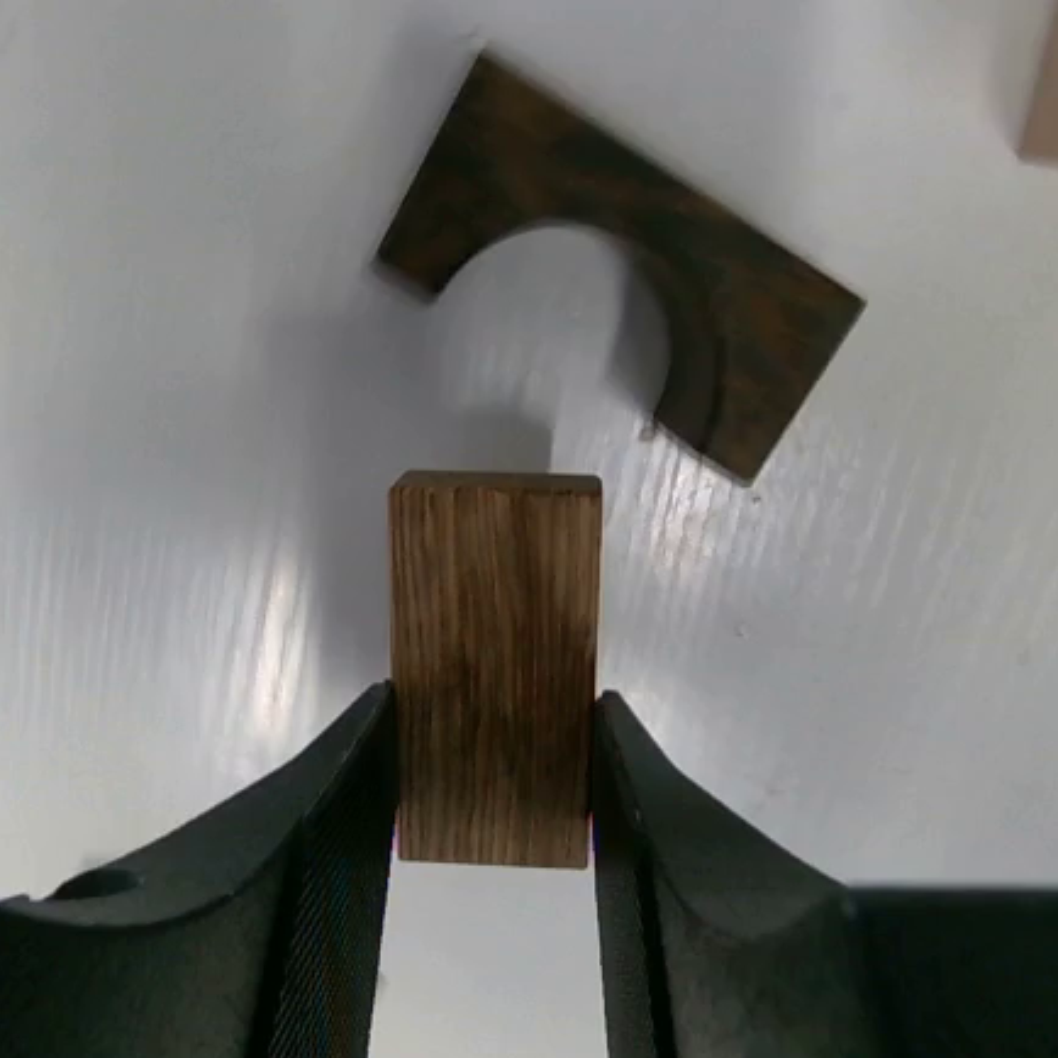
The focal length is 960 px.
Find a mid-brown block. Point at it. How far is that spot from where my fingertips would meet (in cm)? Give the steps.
Where the fingertips would meet: at (494, 704), depth: about 14.9 cm
Mid-brown block: at (496, 554), depth: about 13.3 cm
Ahead = object depth - fingertip depth = 13.3 - 14.9 = -1.6 cm
Right of the fingertips: about 0.1 cm
Down from the fingertips: about -2.3 cm
Total distance = sqrt(ahead^2 + right^2 + down^2) = sqrt((-1.6)^2 + 0.1^2 + (-2.3)^2) = 2.8 cm
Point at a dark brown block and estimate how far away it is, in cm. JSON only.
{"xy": [756, 318], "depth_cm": 12.6}
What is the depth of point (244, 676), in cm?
16.7
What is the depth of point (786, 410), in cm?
13.1
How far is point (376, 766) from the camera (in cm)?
12.3
